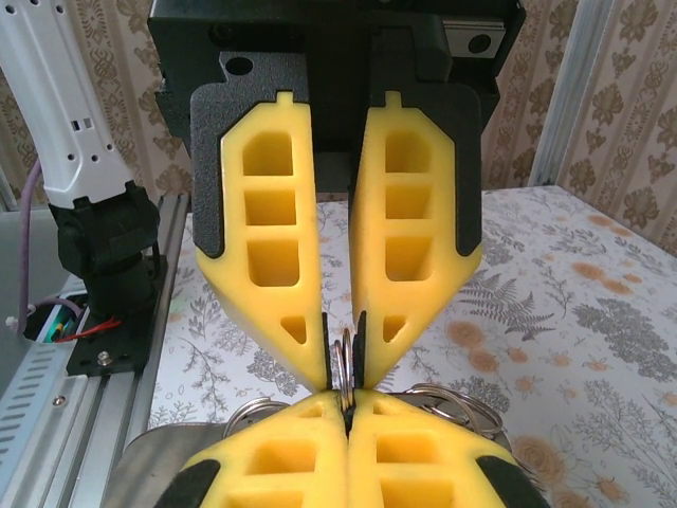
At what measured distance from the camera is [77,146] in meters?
0.351

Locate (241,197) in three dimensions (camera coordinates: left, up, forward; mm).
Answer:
(22, 12, 89)

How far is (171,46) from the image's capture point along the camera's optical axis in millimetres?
101

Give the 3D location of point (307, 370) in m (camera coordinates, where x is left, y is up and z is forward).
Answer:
(0.007, -0.025, 0.087)

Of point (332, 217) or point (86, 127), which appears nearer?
point (86, 127)

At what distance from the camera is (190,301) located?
0.492 m

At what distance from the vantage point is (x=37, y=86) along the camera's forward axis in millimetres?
322

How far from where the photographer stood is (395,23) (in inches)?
3.96

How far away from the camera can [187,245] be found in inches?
23.56

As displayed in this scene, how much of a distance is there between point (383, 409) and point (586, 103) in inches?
35.27

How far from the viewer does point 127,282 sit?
43.1 cm

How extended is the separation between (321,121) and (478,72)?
51mm

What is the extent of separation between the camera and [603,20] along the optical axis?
717 mm

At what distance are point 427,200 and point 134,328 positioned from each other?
0.424 m

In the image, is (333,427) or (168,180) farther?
(168,180)

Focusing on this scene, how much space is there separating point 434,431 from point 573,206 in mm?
790

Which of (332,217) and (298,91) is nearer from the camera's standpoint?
(298,91)

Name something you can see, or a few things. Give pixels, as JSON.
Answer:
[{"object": "keyring", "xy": [342, 362]}]
